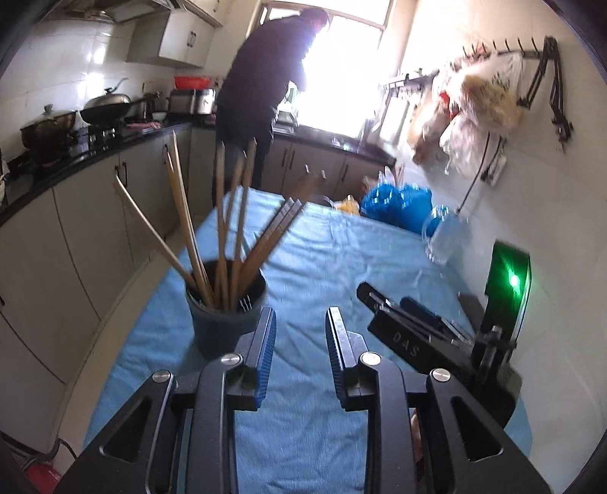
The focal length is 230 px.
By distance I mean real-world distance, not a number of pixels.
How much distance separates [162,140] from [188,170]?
47.0 cm

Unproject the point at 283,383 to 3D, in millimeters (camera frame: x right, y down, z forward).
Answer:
(-21, 150, 242)

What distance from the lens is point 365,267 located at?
0.479 m

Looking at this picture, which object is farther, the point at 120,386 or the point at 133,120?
the point at 133,120

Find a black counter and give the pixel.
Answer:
(94, 152)

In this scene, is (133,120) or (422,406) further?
(133,120)

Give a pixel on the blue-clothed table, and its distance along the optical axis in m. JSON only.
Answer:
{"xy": [341, 266], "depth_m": 0.460}

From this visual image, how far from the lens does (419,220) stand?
794 mm

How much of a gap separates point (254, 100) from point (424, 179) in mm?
968

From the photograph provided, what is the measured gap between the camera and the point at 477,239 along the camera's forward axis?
0.635 meters

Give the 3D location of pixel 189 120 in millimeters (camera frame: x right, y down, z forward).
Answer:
(-758, -901, 1256)

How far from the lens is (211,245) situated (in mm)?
407

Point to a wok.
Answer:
(110, 108)

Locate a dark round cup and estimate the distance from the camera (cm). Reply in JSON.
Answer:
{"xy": [224, 319], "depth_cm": 18.8}

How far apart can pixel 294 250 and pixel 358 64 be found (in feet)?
6.465

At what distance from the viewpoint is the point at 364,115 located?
1674mm

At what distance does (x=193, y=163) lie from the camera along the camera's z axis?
1.452 meters

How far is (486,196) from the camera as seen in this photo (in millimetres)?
596

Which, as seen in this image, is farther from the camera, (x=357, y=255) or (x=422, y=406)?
(x=357, y=255)

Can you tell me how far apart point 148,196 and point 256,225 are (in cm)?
96.3

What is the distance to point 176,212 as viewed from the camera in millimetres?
1488
